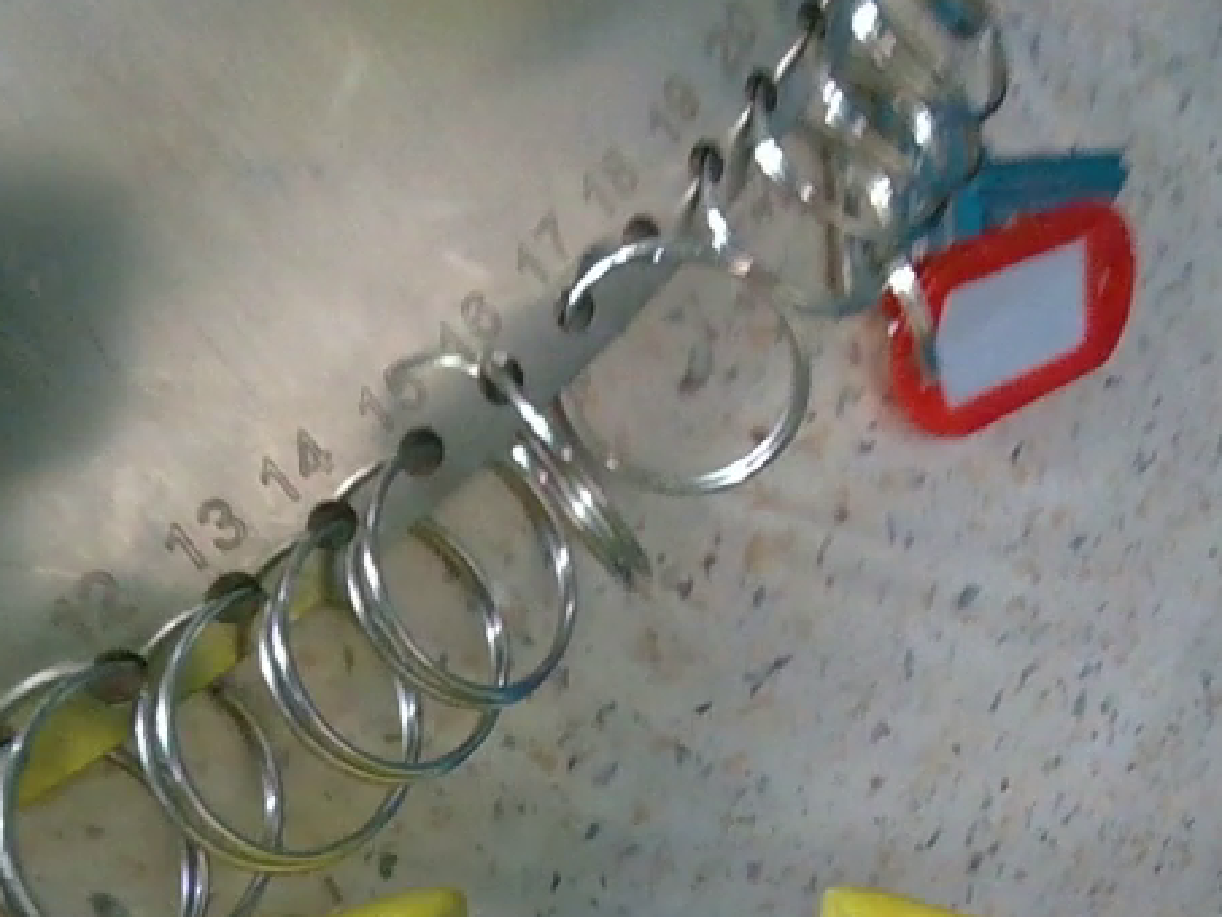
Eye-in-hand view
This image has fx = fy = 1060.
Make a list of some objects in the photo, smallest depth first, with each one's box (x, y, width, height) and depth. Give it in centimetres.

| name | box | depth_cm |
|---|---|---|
| silver metal ring | [135, 583, 270, 291] | 8.2 |
| silver metal ring | [340, 353, 237, 356] | 8.7 |
| silver metal ring | [475, 353, 178, 232] | 9.9 |
| silver metal ring | [677, 162, 229, 156] | 11.5 |
| silver metal ring | [888, 264, 51, 119] | 11.7 |
| red key tag | [882, 202, 254, 235] | 12.5 |

